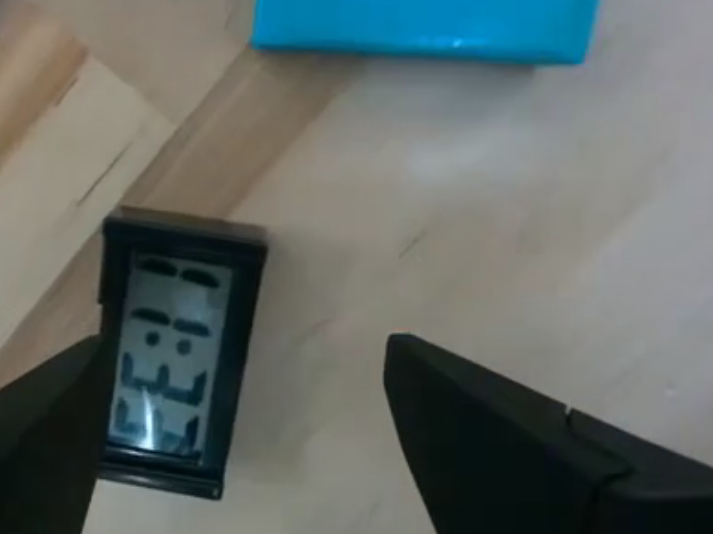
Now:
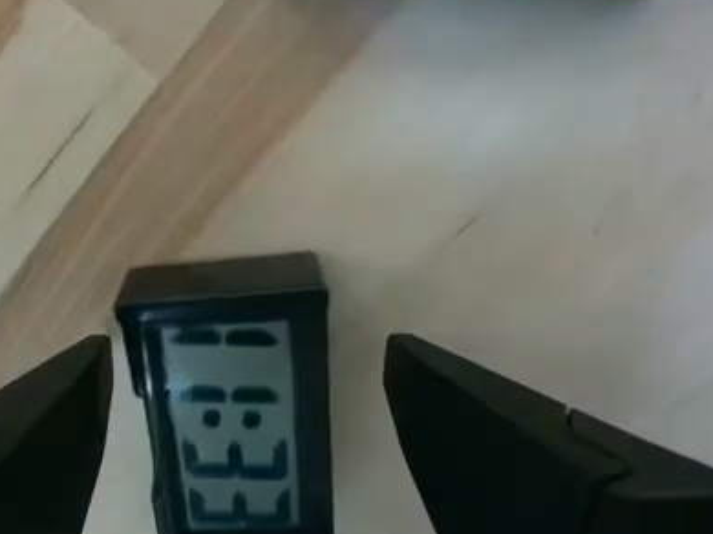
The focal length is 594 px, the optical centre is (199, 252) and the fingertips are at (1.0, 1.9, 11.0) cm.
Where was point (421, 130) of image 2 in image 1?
[374, 167]
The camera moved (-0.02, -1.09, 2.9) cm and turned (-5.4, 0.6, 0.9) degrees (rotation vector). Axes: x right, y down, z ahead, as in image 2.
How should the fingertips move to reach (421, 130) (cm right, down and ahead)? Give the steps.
Same point in image 1: (374, 167)
Lens distortion: small
Without the rotation = (374, 167) rotated by (5.4, -0.6, -0.9) degrees = (369, 107)
Shift in x = 369 - 421 = -52 px
Pixels from centre = 369 - 199 = 170 px
Depth = (focal length * move right - pixels from centre * move ahead) / shift = (594 * (-0.02) - 170 * 2.9) / (-52) = (-11.88 - 493) / (-52) = -504.88 / (-52) = 9.7 cm
Right of the camera = (x - centre x) * depth / focal length = (421 - 199) * 9.7 / 594 = 3.6 cm
Down from the camera = (y - centre y) * depth / focal length = (130 - 252) * 9.7 / 594 = -2.0 cm
From the fingertips = (right, down, depth) - fingertips = (3.6, -2.0, 9.7) - (1.0, 1.9, 11.0) = (2.6, -3.9, -1.3) cm
If I closed now, would that point be between the fingertips? no
